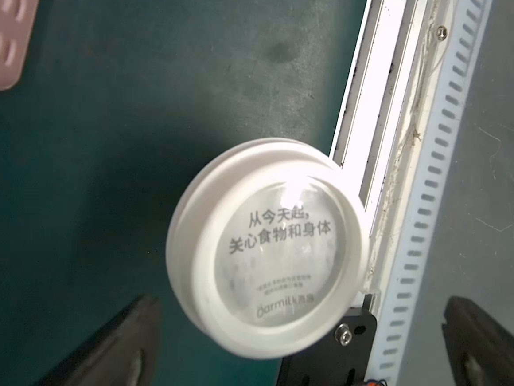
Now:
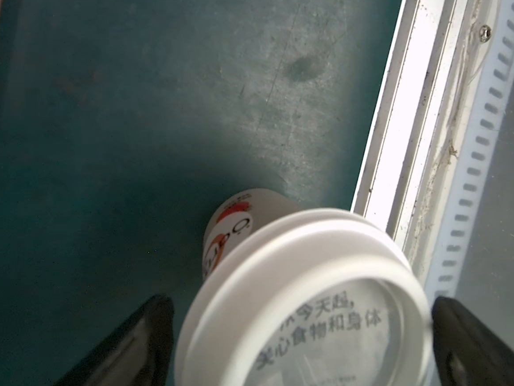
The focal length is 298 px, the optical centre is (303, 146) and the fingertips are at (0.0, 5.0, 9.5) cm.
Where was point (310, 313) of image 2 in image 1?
[273, 218]
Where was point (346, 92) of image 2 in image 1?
[318, 74]
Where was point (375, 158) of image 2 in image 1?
[346, 136]
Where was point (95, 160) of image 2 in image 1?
[106, 114]
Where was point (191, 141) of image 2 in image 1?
[185, 105]
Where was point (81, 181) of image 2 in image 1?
[94, 130]
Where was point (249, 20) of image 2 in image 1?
[236, 9]
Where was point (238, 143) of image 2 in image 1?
[225, 110]
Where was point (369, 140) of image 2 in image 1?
[340, 120]
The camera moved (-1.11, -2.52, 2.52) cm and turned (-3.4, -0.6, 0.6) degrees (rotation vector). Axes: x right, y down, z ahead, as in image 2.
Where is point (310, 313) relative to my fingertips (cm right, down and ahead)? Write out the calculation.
Same point in image 1: (273, 218)
Lens distortion: small
With the camera's turn undone = (273, 218) rotated by (3.4, 0.6, -0.6) degrees = (277, 200)
Parallax in y = 200 − 313 = -113 px
Pixels from centre = 200 − 146 = 54 px
Depth = (focal length × move down − pixels from centre × move ahead) ÷ parallax = (298 × (-2.52) − 54 × 2.52) ÷ (-113) = (-750.96 − 136.08) ÷ (-113) = -887.04 ÷ (-113) = 7.8 cm
Right of the camera ≈ 0.2 cm
Down from the camera ≈ 4.1 cm
Offset = (right, down, depth) − fingertips = (0.2, 4.1, 7.8) − (0.0, 5.0, 9.5) = (0.2, -0.9, -1.7) cm
Is that point where the fingertips would close? maybe
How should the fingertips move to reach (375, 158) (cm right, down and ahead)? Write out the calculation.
Same point in image 1: (346, 136)
Lens distortion: small
With the camera's turn undone = (346, 136) rotated by (3.4, 0.6, -0.6) degrees = (349, 118)
Parallax in y = 118 − 158 = -40 px
Pixels from centre = 118 − 146 = -28 px
Depth = (focal length × move down − pixels from centre × move ahead) ÷ parallax = (298 × (-2.52) − (-28) × 2.52) ÷ (-40) = (-750.96 − (-70.56)) ÷ (-40) = -680.4 ÷ (-40) = 17.0 cm
Right of the camera = (x − centre x) × depth ÷ focal length = (375 − 303) × 17.0 ÷ 298 = 4.1 cm
Down from the camera = (y − centre y) × depth ÷ focal length = (158 − 146) × 17.0 ÷ 298 = 0.7 cm
Offset = (right, down, depth) − fingertips = (4.1, 0.7, 17.0) − (0.0, 5.0, 9.5) = (4.1, -4.3, 7.5) cm
Is that point where the fingertips would close? no
